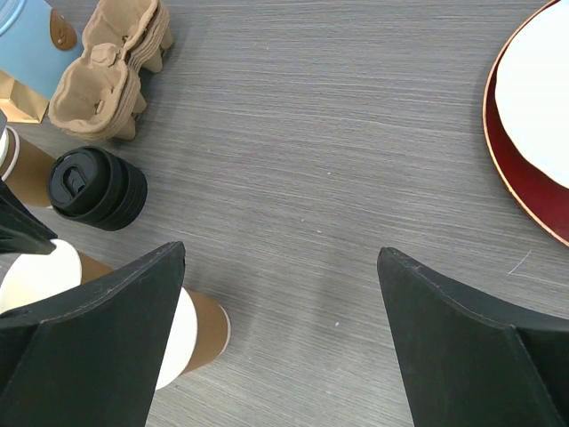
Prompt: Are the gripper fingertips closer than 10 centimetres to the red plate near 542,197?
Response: no

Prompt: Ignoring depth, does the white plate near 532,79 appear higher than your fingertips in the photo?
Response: yes

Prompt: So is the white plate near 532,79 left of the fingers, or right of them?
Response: right

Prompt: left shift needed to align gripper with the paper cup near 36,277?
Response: yes

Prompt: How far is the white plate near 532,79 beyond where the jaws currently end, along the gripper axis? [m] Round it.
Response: approx. 0.20 metres

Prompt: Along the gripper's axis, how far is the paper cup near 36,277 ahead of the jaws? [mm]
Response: approx. 77 millimetres

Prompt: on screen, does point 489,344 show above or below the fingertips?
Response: below

